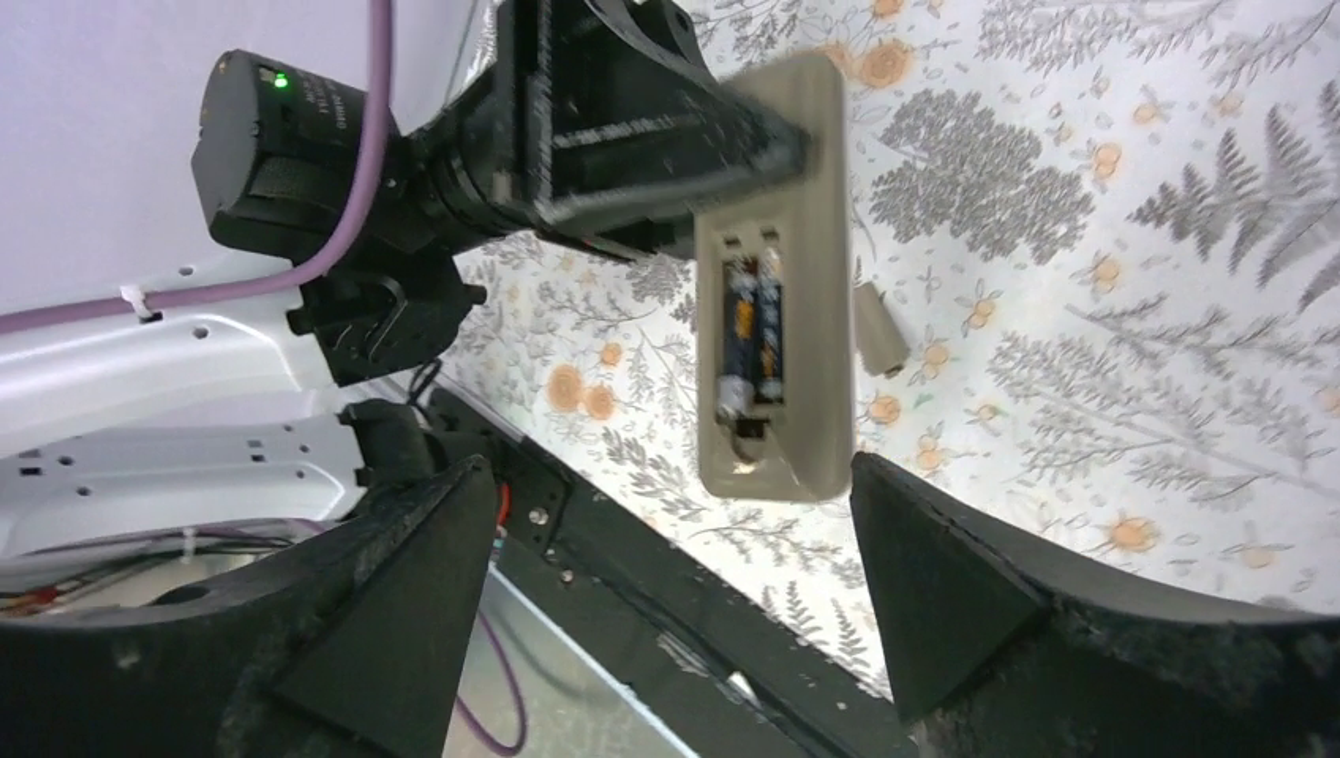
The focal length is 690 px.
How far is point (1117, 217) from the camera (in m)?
0.346
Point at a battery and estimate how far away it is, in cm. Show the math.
Position in the image: (737, 387)
Edges: (734, 421), (742, 258)
Size in the image = sqrt((742 - 734)**2 + (421 - 258)**2) = 163 px
Actual size ~ 4.7 cm
Depth = focal length * actual size / size in the image = 690 * 4.7 / 163 = 19.9 cm
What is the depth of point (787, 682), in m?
0.439
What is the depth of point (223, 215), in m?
0.245
